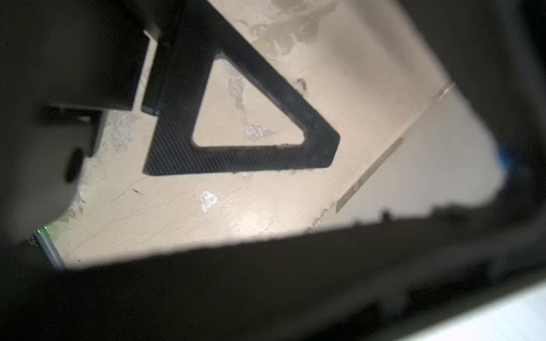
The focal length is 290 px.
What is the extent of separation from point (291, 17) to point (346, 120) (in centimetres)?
8.9

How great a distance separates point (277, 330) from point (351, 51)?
21.4cm

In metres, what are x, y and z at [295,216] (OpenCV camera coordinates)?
(0.019, 0.035, 0.230)

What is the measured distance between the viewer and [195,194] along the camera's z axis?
267 millimetres

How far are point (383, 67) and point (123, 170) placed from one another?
0.830 ft

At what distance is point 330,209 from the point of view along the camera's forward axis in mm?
219

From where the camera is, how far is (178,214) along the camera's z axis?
10.81 inches

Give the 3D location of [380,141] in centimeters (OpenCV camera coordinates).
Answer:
(8.0, -2.0, 20.5)

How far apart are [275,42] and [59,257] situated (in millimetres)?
304

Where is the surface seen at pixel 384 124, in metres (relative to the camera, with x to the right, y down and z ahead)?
(0.082, -0.031, 0.204)

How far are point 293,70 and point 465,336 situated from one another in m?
0.222

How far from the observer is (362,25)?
0.695ft

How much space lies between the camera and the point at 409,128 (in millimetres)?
197

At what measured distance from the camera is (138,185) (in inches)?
11.53

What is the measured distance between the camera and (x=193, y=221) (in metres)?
0.268

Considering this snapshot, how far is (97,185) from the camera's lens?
313 millimetres

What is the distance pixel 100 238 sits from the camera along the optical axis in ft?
1.020
